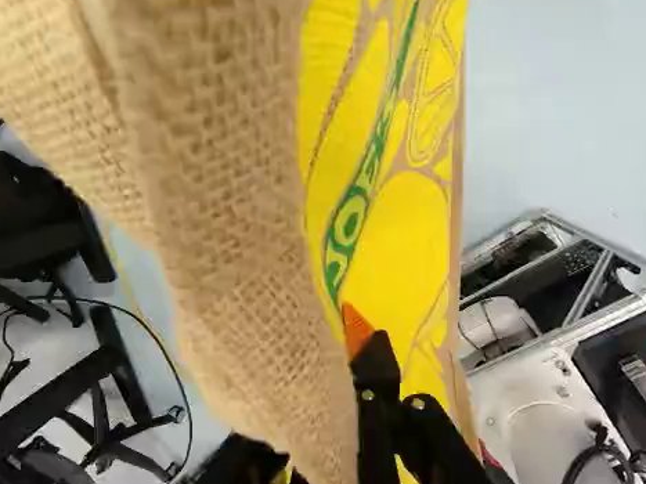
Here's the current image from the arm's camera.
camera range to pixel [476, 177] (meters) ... 0.927
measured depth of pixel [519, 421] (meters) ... 0.473
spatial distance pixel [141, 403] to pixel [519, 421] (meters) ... 1.566
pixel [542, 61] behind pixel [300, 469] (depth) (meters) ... 0.722
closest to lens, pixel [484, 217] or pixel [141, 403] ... pixel [484, 217]
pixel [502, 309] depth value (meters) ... 0.596
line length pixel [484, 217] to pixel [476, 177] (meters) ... 0.121
